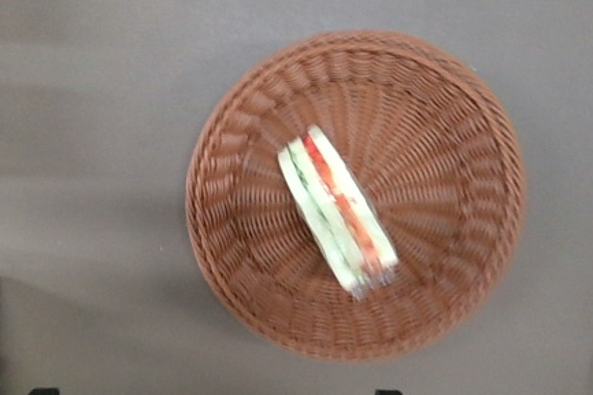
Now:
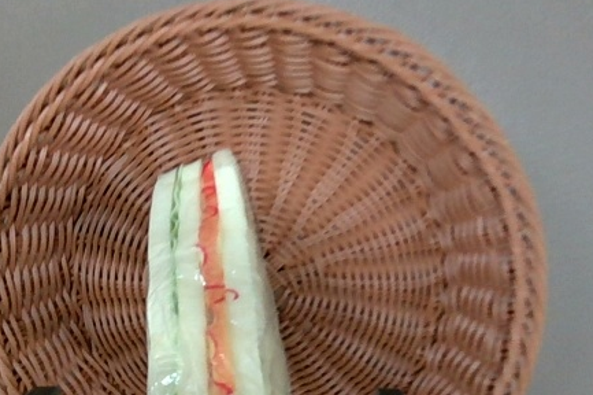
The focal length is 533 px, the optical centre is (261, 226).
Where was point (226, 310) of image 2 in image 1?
[352, 210]
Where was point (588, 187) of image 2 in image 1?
[531, 79]
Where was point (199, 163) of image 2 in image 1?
[299, 139]
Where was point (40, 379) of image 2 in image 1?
[245, 293]
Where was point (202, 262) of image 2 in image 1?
[328, 190]
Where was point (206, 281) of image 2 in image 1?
[335, 199]
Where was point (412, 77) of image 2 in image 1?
[412, 54]
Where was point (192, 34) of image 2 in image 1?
[282, 69]
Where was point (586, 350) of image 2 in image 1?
[560, 178]
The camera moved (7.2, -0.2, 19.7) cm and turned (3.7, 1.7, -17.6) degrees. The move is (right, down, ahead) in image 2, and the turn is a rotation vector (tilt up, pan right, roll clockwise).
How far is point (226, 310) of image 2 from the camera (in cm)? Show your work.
Match in image 1: (352, 210)
Lens distortion: small
With the camera's turn undone = (352, 210) rotated by (-3.7, -1.7, 17.6) degrees = (332, 270)
Parallax in x = 332 − 226 = 106 px
Pixels from centre = 332 − 261 = 71 px
Depth = (focal length × move right − pixels from centre × move ahead) ÷ parallax = (533 × 7.2 − 71 × 19.7) ÷ 106 = (3837.6 − 1398.7) ÷ 106 = 2438.9 ÷ 106 = 23.0 cm
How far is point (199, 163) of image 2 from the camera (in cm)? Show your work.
Match in image 1: (299, 139)
Lens distortion: small
With the camera's turn undone = (299, 139) rotated by (-3.7, -1.7, 17.6) degrees = (302, 187)
Parallax in x = 302 − 199 = 103 px
Pixels from centre = 302 − 261 = 41 px
Depth = (focal length × move right − pixels from centre × move ahead) ÷ parallax = (533 × 7.2 − 41 × 19.7) ÷ 103 = (3837.6 − 807.7) ÷ 103 = 3029.9 ÷ 103 = 29.4 cm
